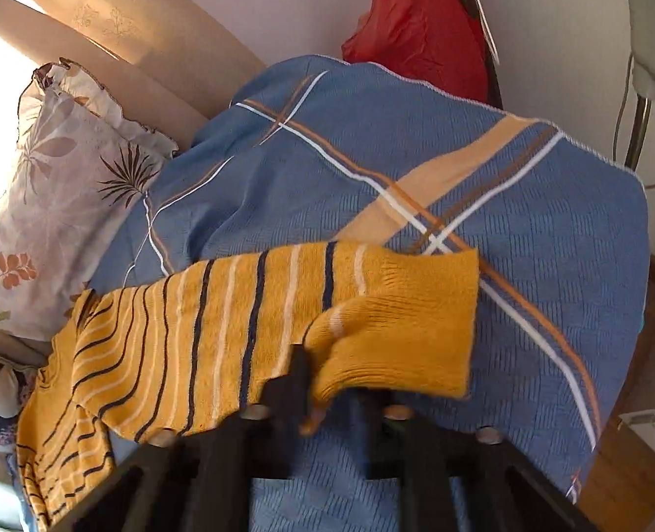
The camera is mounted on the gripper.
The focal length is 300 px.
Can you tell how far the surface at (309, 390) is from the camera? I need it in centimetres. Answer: Maybe 9.3 cm.
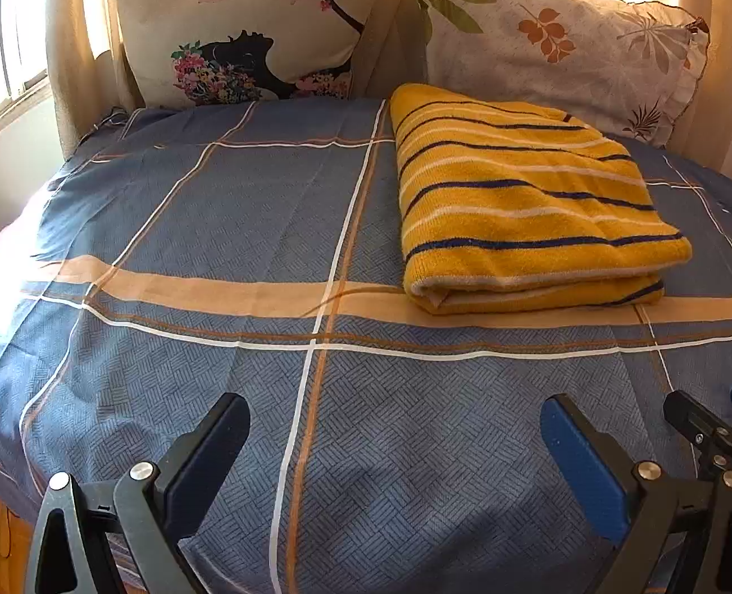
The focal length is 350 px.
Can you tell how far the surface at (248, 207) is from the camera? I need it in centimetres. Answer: Maybe 25.9 cm.
